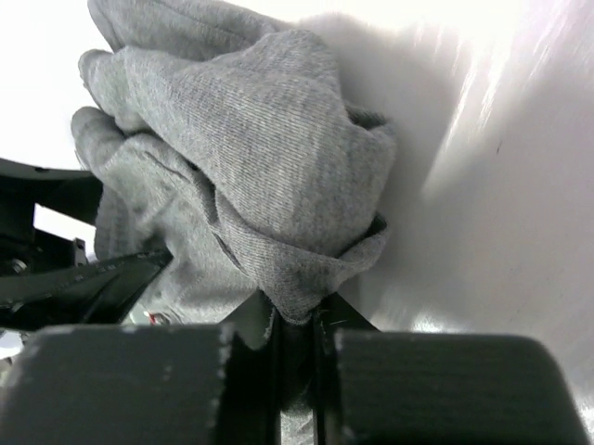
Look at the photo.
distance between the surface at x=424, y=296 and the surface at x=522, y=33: 81 millimetres
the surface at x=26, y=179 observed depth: 267 millimetres
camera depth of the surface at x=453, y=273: 110 millimetres
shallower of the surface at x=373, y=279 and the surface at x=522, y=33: the surface at x=522, y=33
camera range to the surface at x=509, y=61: 80 millimetres
